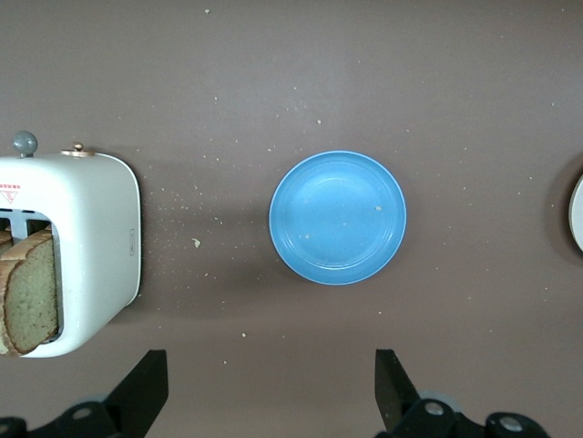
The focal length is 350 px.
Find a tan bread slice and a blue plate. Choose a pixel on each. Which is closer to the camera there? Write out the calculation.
Tan bread slice: at (29, 321), depth ≈ 34.1 cm
Blue plate: at (337, 212), depth ≈ 52.5 cm
Compare the depths: 34.1 < 52.5
Closer: tan bread slice
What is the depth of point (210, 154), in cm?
50.7
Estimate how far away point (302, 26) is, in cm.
47.6
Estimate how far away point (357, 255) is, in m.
0.539
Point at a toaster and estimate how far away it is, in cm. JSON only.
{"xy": [82, 192], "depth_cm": 37.2}
